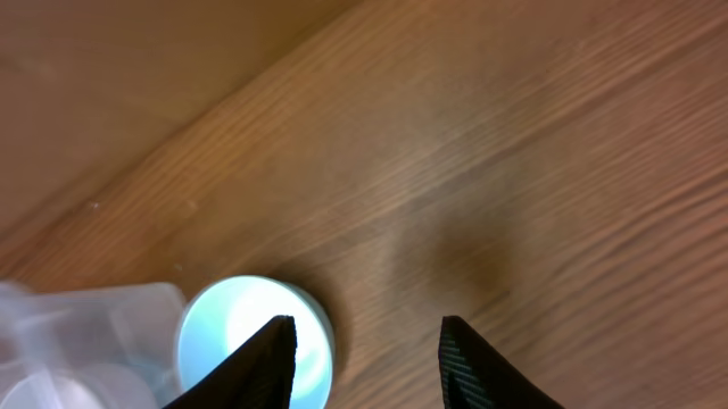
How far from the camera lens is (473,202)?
10.85 inches

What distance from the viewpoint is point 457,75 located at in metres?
0.28

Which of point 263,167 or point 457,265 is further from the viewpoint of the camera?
point 263,167

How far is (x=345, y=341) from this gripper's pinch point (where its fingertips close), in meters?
0.21

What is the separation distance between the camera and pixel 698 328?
24.0 cm

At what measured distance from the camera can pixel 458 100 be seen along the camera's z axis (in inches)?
11.07

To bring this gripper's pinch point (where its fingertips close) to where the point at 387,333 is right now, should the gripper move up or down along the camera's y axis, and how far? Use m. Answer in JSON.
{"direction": "down", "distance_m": 0.067}

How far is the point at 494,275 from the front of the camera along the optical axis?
0.886ft

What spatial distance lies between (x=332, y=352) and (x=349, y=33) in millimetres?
255

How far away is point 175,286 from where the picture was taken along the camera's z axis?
331mm

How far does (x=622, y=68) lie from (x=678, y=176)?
0.08 meters

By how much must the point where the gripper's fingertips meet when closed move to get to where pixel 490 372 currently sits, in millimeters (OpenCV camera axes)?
(23, -5, -31)

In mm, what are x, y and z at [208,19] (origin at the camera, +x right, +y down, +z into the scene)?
(-99, -120, 239)

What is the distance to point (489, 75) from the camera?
27.7cm

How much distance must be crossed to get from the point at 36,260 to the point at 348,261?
325mm

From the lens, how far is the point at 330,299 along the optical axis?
11.72 inches

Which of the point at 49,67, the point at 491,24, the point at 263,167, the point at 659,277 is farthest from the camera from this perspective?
the point at 263,167

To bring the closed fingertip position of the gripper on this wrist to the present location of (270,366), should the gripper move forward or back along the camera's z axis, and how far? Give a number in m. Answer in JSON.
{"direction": "back", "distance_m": 0.019}

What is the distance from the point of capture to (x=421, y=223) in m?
0.28

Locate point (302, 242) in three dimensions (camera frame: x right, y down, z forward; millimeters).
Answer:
(-48, 33, 305)

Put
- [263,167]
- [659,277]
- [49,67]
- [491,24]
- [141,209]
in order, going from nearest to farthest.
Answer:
[49,67] < [659,277] < [491,24] < [263,167] < [141,209]

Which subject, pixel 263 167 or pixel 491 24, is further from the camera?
pixel 263 167

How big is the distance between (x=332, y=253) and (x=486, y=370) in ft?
0.79

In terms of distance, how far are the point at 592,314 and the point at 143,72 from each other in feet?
1.15

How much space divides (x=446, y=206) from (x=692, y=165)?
163 millimetres

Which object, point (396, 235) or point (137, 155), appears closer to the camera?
point (396, 235)

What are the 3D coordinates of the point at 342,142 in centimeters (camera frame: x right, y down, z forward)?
(-1.4, -4.9, 30.1)
